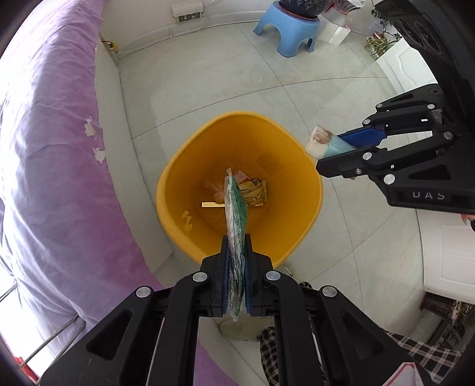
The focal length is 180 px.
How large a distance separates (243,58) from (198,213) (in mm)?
719

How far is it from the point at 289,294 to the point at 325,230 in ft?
2.230

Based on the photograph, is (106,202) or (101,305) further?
(106,202)

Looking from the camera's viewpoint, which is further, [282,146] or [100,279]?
[282,146]

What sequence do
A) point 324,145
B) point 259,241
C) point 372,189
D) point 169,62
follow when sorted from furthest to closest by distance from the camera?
point 372,189 > point 169,62 > point 259,241 > point 324,145

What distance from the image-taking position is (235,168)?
17.94 inches

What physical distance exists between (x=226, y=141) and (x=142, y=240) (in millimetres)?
302

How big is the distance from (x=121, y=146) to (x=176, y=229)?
408 millimetres

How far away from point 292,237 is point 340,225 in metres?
0.525

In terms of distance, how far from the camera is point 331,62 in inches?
28.63

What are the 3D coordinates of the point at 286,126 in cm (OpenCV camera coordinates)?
(19.4, -27.1, 65.8)

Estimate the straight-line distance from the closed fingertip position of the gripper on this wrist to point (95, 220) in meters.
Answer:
0.182

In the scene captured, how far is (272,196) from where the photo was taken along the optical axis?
0.431 metres

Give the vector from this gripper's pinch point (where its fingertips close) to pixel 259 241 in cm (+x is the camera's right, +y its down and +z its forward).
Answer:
(4.7, 6.0, 23.9)

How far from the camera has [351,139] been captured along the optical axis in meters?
0.122

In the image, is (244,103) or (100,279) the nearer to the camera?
(100,279)

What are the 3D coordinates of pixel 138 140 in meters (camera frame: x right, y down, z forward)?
(-0.363, -0.204, 0.590)

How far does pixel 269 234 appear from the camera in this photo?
36.1 cm

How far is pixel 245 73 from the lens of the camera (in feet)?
2.156

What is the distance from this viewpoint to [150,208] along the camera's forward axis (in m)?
0.547

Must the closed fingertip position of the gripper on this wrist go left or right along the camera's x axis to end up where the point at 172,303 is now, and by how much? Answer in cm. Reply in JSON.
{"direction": "left", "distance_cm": 2.4}

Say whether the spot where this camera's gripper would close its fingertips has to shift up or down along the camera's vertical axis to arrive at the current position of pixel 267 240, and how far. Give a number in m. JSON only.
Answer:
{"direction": "down", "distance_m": 0.053}

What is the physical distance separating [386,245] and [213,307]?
1.047 metres

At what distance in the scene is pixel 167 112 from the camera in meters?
0.609

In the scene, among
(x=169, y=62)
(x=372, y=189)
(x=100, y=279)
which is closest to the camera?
(x=100, y=279)

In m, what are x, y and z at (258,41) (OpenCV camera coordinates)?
(0.112, -0.785, 0.682)

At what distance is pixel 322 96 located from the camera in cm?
69.4
